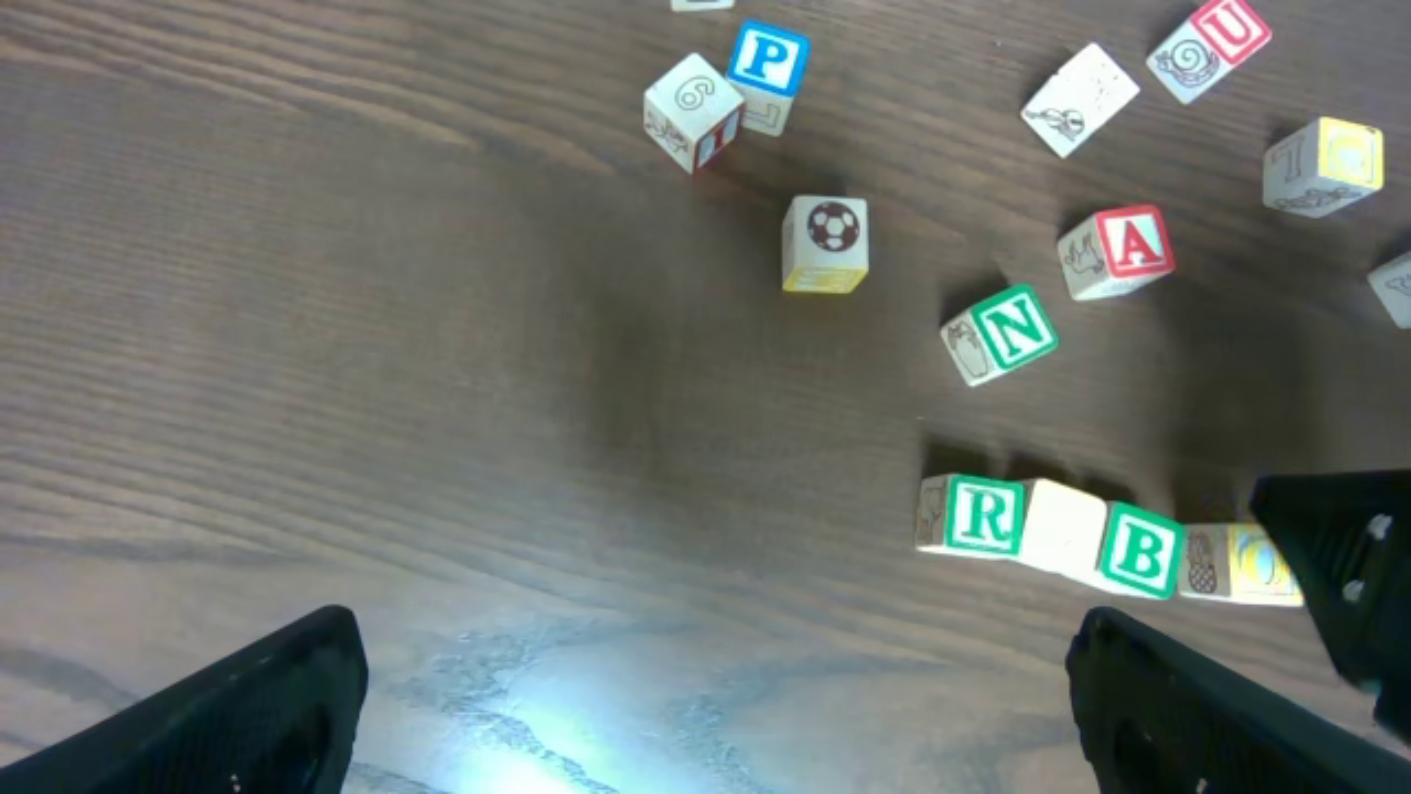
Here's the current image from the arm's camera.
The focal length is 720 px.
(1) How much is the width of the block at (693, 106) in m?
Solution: 0.04 meters
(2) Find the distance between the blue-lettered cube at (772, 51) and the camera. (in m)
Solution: 0.30 meters
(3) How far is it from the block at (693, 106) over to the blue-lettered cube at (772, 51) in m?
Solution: 0.04 meters
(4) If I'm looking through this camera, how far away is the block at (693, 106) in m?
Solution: 0.29 meters
